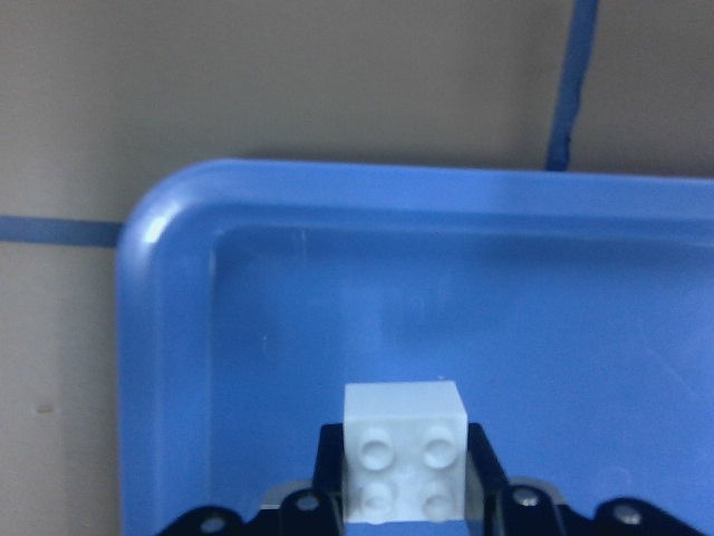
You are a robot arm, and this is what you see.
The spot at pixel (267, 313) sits 21 cm from the camera.
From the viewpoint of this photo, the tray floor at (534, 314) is 21 cm away.
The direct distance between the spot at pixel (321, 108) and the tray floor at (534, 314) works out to 12 cm.
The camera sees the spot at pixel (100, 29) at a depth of 19 cm.
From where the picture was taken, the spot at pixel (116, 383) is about 21 cm away.
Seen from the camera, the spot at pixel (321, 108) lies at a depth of 20 cm.
